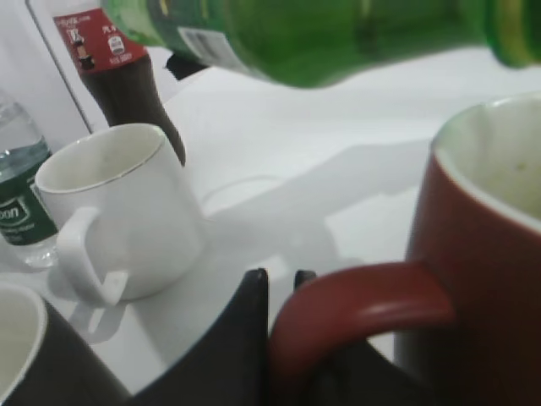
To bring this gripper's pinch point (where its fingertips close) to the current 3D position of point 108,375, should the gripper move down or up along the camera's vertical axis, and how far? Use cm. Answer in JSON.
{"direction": "down", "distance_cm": 4.2}

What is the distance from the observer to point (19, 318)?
0.164 m

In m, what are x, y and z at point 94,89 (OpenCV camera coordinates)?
(-0.139, -0.079, 0.331)

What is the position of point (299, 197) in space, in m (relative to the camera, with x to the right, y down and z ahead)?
(0.023, 0.007, 0.323)

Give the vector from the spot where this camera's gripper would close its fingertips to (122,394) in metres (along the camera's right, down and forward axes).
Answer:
(-0.066, 0.052, 0.058)

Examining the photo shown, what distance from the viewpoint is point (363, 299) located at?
6.7 cm

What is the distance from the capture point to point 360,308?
66 millimetres

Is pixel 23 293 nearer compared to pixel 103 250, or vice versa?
pixel 23 293

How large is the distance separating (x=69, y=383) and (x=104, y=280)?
93 millimetres

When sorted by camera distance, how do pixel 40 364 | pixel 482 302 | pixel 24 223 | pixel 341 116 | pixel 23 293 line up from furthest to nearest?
pixel 341 116
pixel 24 223
pixel 23 293
pixel 40 364
pixel 482 302

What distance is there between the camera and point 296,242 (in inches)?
11.05

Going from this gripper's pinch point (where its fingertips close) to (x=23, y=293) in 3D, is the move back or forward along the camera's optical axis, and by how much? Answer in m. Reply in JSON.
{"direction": "forward", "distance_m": 0.038}

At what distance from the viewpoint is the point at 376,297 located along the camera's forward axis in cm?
6.7

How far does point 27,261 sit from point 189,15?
0.841 ft

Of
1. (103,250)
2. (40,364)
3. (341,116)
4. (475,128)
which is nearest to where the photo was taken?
(475,128)

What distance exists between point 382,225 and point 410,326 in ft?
0.719

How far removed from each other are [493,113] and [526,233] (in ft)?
0.132

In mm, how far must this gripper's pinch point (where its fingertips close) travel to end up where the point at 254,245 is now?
167

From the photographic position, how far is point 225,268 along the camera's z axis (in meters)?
0.272

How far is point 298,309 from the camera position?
0.071 metres

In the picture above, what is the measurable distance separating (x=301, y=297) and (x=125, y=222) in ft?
0.590

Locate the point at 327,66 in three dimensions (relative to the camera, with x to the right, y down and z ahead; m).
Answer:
(0.014, -0.031, 0.104)

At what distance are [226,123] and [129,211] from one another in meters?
0.255

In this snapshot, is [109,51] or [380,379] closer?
[380,379]

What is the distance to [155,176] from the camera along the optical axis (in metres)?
0.238

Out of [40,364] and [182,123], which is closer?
[40,364]

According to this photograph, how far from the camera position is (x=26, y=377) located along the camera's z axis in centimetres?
12.5
